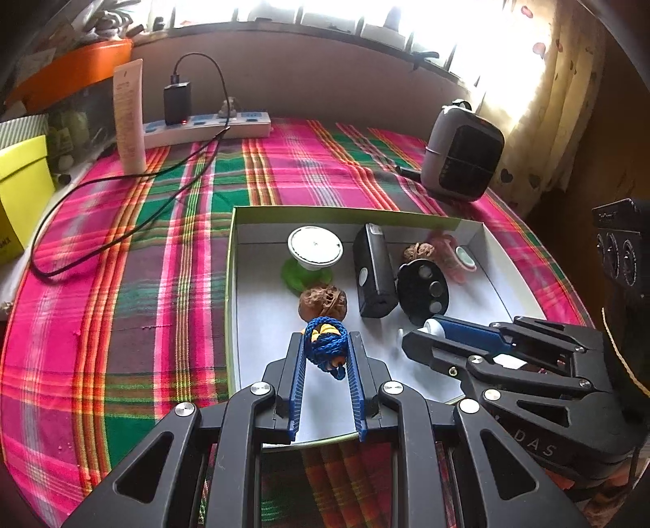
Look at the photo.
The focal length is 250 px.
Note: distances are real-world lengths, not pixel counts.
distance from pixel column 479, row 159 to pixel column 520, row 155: 55.1 cm
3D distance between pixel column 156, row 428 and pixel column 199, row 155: 32.3 cm
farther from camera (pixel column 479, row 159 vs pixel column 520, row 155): Pixel column 520, row 155
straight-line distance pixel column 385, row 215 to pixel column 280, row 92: 44.8 cm
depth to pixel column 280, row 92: 43.1 cm
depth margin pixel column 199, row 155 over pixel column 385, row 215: 8.1 cm
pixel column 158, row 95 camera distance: 33.6 cm
